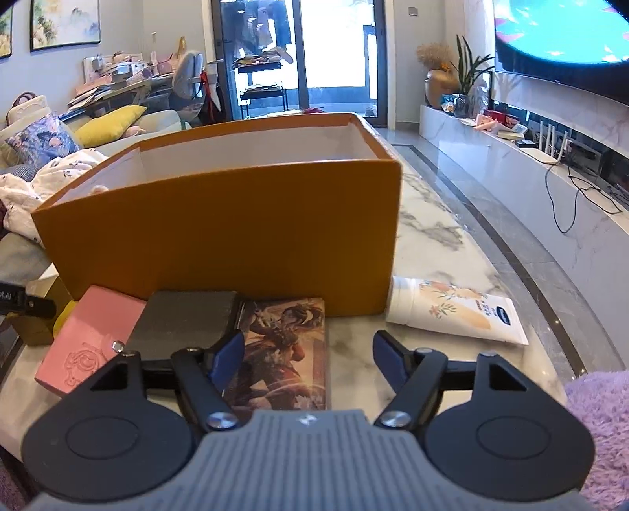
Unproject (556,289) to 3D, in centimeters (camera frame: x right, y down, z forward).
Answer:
(82.9, 8.3, 73.9)

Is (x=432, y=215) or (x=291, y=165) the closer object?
(x=291, y=165)

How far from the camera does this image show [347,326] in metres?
0.216

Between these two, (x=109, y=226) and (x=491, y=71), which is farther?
(x=491, y=71)

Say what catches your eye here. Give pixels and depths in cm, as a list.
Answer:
- dark grey case (185, 322): 18.1 cm
- white cream tube (456, 311): 17.6 cm
- pink wallet (94, 334): 17.5 cm
- TV console (531, 169): 94.7 cm
- orange cardboard box (236, 232): 17.8 cm
- illustrated card box (287, 350): 16.6 cm

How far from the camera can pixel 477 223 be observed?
109.6cm

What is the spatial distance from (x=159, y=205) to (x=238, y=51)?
122.38 inches

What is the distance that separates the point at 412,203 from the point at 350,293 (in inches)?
8.64

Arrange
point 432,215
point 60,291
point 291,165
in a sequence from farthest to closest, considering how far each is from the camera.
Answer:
point 432,215 > point 60,291 > point 291,165

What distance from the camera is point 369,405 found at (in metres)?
0.162

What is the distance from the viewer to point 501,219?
3.645 feet

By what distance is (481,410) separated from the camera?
0.053m

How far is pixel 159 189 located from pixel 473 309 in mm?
218

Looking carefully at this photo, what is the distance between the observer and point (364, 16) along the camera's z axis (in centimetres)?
208.4

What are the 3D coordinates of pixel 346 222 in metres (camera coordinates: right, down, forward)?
(0.021, -0.025, 0.174)

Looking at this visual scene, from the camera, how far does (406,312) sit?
0.597 ft

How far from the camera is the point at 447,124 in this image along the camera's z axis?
176.6 centimetres

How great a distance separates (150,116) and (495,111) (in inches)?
83.71
